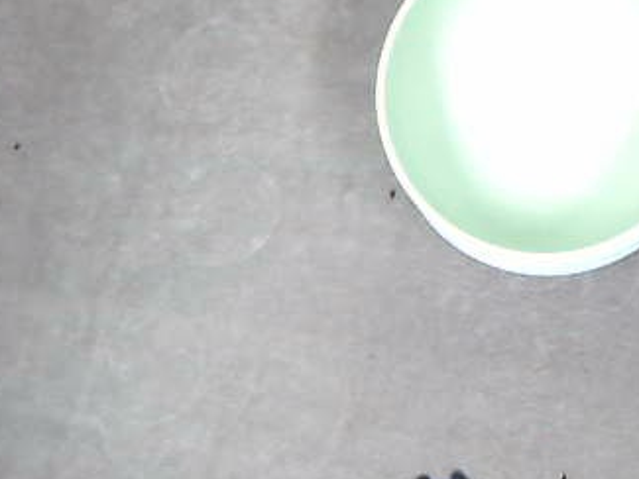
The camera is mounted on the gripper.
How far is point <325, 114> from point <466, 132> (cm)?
roughly 8.1 cm
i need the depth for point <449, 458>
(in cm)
roughly 40.9 cm
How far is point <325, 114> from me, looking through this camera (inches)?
roughly 18.7 in
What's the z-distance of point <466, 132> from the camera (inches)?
roughly 17.1 in
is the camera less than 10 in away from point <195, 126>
no
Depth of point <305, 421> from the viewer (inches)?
roughly 17.1 in
